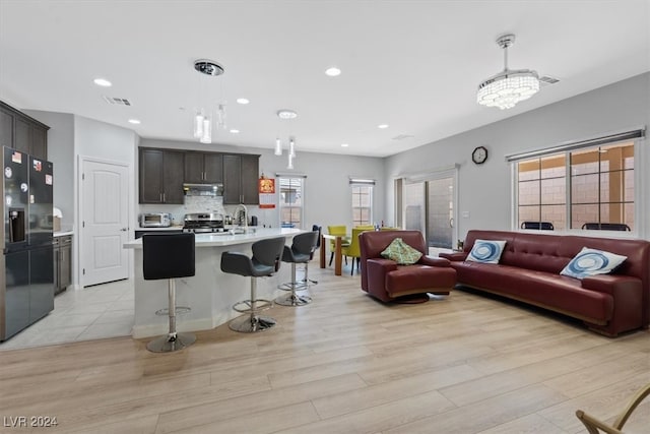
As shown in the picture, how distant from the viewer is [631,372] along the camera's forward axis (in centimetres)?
232

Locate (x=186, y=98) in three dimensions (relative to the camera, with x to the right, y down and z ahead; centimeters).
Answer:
(-191, -163, 416)

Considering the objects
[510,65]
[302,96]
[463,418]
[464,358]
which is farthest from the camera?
[302,96]

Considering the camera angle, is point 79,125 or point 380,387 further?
point 79,125

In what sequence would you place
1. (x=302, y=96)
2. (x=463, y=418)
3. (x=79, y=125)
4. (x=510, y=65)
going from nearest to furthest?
1. (x=463, y=418)
2. (x=510, y=65)
3. (x=302, y=96)
4. (x=79, y=125)

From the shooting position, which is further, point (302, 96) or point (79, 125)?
point (79, 125)

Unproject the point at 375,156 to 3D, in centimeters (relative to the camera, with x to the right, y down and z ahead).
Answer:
(141, -171, 848)

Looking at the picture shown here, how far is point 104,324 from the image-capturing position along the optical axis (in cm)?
330

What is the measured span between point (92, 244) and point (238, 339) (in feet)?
12.4

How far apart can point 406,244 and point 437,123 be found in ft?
7.84

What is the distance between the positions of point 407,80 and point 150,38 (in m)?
2.72

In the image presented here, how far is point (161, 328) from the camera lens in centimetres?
303

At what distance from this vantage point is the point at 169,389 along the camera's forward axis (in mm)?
2100

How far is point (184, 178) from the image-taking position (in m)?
6.46

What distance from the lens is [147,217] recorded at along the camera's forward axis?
6133 mm

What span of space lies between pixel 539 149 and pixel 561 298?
2452 mm

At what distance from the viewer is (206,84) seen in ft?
12.2

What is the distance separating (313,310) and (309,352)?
43.0 inches

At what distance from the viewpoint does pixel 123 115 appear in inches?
192

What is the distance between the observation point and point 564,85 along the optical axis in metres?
3.84

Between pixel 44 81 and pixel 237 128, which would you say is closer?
pixel 44 81

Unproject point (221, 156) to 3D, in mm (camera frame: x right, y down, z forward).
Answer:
(-2302, -1361, 6754)

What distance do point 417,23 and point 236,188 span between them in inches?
207
